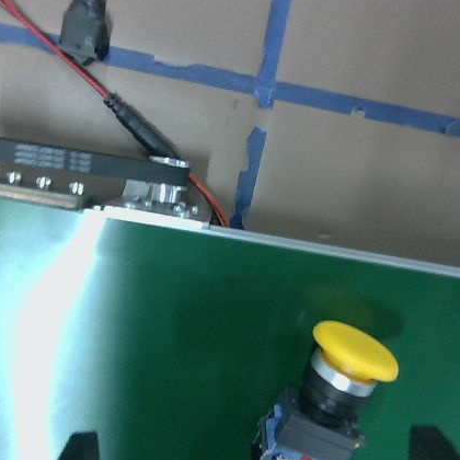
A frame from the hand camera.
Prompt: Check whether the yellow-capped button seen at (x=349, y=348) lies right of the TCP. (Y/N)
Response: Y

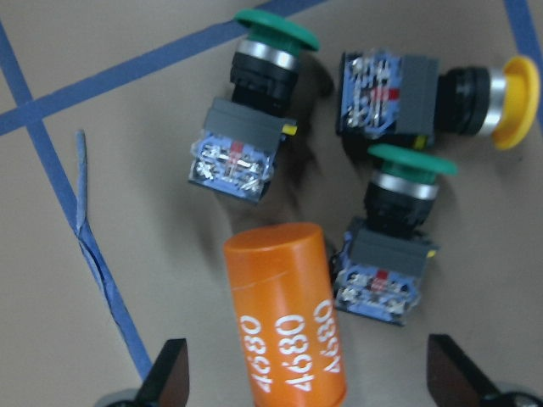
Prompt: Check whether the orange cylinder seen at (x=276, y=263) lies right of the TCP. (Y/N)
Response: N

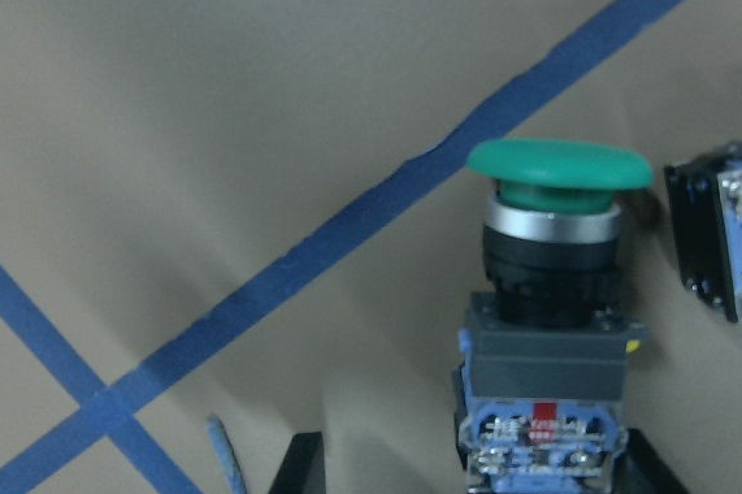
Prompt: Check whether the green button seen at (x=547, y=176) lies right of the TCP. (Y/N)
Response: Y

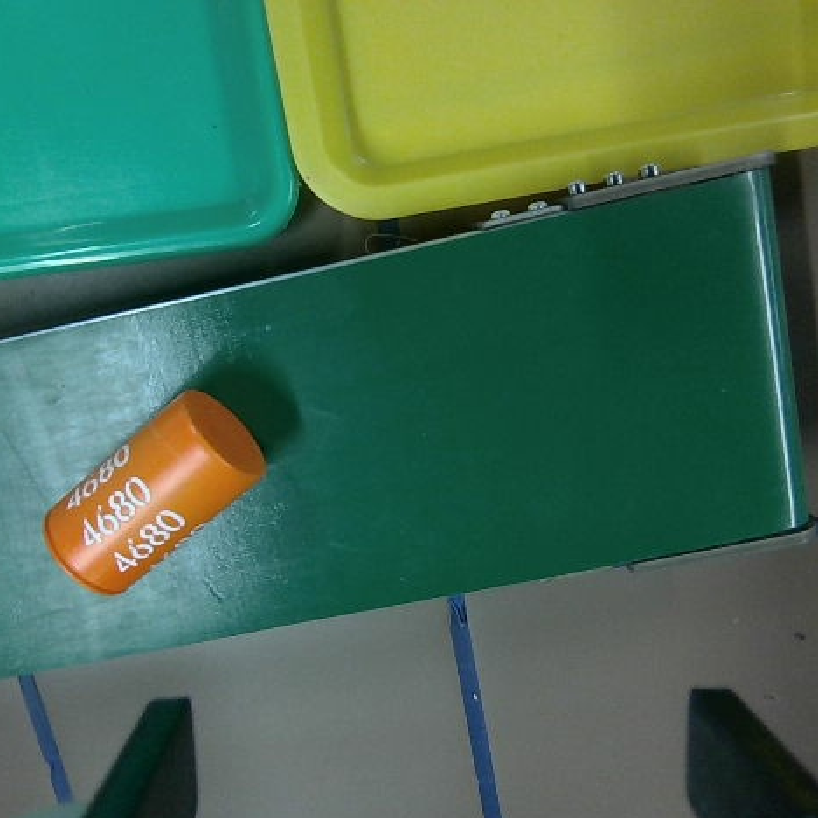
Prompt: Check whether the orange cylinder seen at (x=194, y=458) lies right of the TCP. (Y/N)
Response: N

